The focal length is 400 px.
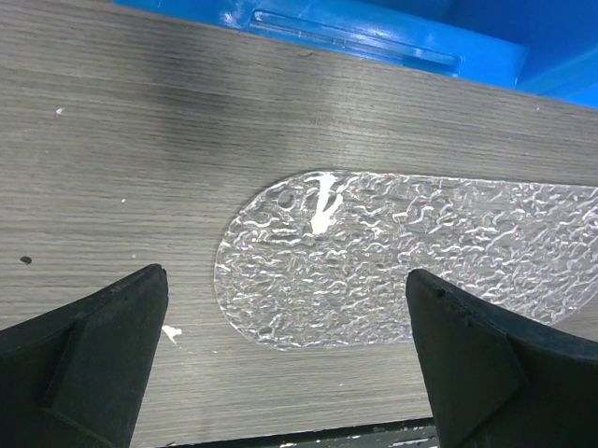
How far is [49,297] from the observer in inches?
7.79

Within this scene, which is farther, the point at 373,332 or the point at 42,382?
the point at 373,332

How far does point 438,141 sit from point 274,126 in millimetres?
92

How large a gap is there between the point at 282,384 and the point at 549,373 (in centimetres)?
22.6

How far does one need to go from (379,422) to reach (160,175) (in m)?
0.258

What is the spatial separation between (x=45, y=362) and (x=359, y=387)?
0.840 feet

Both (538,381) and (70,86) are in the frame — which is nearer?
(538,381)

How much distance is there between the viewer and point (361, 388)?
29.5 centimetres

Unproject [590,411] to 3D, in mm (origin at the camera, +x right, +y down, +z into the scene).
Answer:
(42, 27, 59)

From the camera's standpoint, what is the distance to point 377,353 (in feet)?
0.926

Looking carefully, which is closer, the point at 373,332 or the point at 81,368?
the point at 81,368

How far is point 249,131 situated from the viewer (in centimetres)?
18.8

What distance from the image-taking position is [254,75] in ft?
0.584

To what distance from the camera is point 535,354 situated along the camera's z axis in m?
0.071

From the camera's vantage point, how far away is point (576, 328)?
13.17 inches

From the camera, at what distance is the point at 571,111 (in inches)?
9.20

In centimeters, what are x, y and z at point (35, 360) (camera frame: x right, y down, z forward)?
(-4.8, 2.5, 7.2)

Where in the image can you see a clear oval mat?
(456, 253)
